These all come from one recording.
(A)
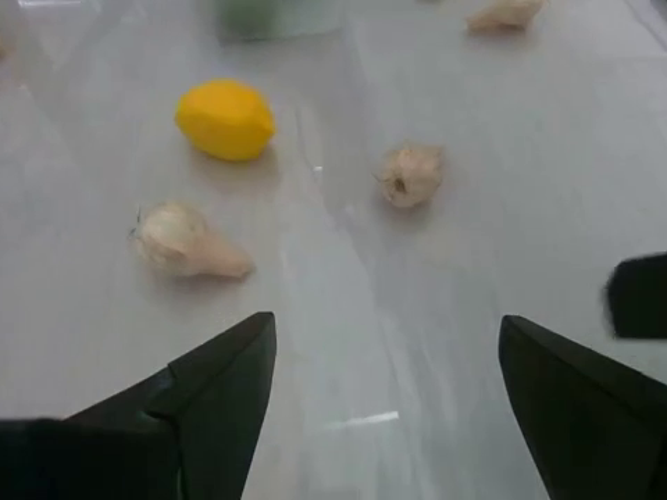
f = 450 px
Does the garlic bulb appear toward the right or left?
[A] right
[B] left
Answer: B
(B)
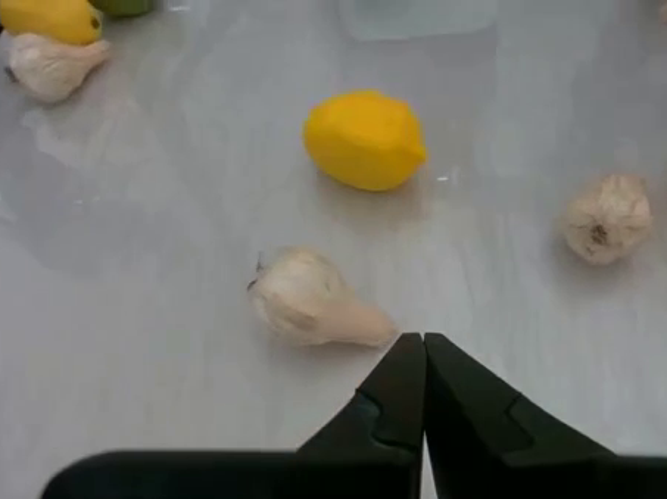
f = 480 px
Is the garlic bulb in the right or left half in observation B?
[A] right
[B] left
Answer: B
